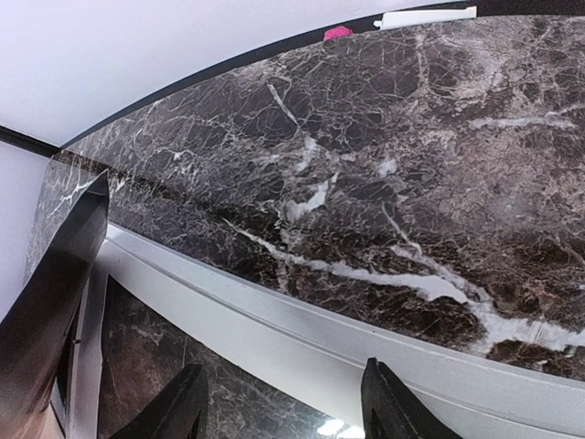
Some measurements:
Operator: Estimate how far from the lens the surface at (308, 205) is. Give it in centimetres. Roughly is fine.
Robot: 15 centimeters
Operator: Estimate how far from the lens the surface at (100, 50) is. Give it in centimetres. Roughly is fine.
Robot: 25 centimeters
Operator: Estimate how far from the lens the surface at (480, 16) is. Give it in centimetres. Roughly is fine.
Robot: 12 centimeters
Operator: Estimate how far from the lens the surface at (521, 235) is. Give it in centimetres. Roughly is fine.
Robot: 9 centimeters
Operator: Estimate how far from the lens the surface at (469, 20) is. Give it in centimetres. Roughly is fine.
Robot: 12 centimeters
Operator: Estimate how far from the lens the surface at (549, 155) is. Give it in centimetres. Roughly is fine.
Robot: 9 centimeters
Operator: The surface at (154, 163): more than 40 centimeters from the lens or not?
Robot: No
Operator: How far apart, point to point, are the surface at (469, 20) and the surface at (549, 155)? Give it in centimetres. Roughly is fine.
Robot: 8 centimeters
